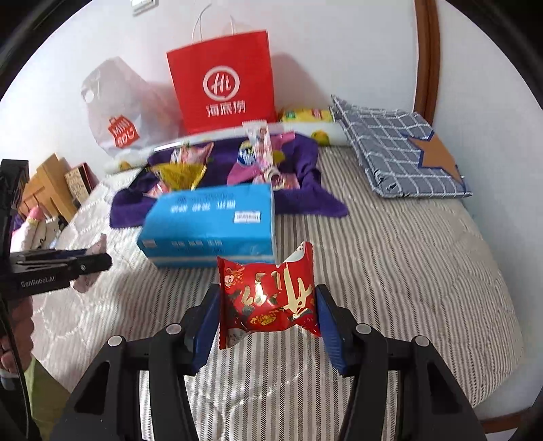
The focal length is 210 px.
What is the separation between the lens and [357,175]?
344 millimetres

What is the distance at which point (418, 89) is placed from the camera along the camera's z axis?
0.39 m

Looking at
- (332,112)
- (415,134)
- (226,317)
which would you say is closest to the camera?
(226,317)

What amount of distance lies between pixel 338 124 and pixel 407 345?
46.0cm

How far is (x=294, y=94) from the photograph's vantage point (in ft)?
1.57

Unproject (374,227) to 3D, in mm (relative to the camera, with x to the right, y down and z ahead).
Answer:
(144, -11, 257)

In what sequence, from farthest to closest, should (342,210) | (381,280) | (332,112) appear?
1. (332,112)
2. (342,210)
3. (381,280)

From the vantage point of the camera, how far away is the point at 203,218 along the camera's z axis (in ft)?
0.68

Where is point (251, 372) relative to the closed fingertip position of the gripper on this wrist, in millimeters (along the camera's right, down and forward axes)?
(-15, 86, 29)

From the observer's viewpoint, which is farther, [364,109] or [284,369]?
[364,109]

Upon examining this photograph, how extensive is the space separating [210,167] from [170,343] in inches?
14.92

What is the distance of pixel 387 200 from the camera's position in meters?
0.29

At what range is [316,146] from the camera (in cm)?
38.3

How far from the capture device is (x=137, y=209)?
0.917 feet

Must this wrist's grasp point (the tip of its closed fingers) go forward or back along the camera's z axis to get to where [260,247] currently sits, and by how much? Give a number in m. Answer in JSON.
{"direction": "forward", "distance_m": 0.075}

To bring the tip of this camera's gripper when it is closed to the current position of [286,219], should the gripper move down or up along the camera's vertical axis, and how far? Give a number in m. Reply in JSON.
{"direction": "up", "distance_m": 0.058}

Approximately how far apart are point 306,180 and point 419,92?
0.55 meters

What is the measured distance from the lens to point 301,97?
48.5cm

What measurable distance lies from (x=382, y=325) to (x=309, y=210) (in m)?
0.17

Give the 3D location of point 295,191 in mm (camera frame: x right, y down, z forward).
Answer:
(35, -57, 262)

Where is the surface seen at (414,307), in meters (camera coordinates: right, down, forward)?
(0.160, 0.078, 0.177)

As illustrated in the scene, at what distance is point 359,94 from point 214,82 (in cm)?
40.0

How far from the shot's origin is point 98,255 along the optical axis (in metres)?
0.16

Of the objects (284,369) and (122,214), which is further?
(122,214)

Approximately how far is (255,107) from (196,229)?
0.35 m

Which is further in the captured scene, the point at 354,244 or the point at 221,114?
the point at 221,114

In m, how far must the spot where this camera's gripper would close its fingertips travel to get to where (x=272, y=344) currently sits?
0.08
